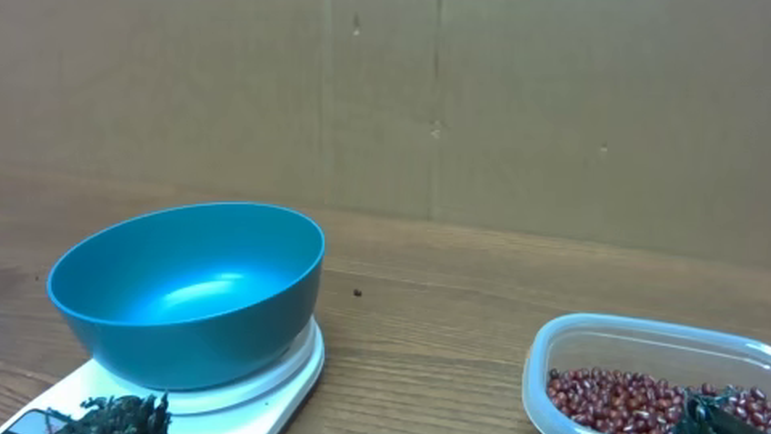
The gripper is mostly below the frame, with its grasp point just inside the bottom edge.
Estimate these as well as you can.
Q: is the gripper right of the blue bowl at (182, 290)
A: Yep
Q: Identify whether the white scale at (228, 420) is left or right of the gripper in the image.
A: left
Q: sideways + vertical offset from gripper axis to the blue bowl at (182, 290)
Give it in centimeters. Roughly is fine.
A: left 19 / down 13
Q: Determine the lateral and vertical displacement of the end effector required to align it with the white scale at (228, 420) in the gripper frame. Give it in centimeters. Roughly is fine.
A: left 12 / down 16
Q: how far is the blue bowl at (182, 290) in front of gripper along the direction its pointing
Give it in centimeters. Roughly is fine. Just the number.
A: 27
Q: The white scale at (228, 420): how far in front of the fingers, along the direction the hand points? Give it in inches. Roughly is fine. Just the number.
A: 6
